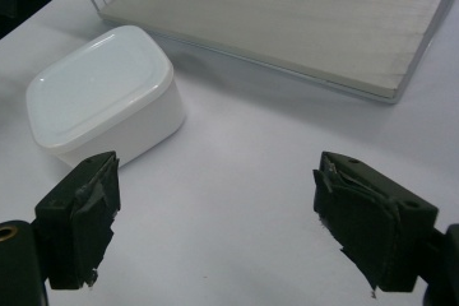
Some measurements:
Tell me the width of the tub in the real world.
Approx. 11.8 cm.
